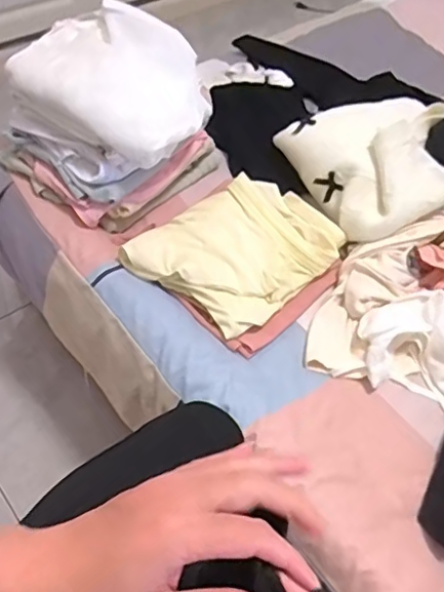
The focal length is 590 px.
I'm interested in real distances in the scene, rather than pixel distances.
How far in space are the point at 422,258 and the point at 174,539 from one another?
70.8cm

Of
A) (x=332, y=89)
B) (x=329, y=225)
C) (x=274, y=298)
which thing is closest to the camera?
(x=274, y=298)

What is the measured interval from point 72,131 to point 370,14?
0.902m

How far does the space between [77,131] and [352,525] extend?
2.008 ft

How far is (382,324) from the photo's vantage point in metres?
0.814

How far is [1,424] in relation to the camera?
1092 mm

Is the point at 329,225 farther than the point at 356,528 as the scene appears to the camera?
Yes

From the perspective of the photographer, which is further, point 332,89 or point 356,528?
point 332,89

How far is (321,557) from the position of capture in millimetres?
644

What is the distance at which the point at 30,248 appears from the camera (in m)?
0.891

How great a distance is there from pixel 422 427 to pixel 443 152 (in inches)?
16.96

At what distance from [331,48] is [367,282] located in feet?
2.301

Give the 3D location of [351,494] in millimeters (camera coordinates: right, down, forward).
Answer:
(148, 228, 690)

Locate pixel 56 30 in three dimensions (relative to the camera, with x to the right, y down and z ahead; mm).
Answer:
(-239, -385, 839)

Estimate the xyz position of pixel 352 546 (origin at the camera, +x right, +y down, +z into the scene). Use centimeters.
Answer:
(13.9, 26.9, 64.2)

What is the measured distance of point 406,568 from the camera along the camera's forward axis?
2.127 feet

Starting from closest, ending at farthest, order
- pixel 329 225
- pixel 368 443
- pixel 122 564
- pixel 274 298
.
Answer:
pixel 122 564, pixel 368 443, pixel 274 298, pixel 329 225

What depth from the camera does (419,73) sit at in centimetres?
132.0

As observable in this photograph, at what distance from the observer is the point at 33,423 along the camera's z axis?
1091 mm

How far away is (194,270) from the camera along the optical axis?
820mm

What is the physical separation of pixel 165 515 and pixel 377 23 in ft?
4.484

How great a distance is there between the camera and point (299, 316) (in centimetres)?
86.8
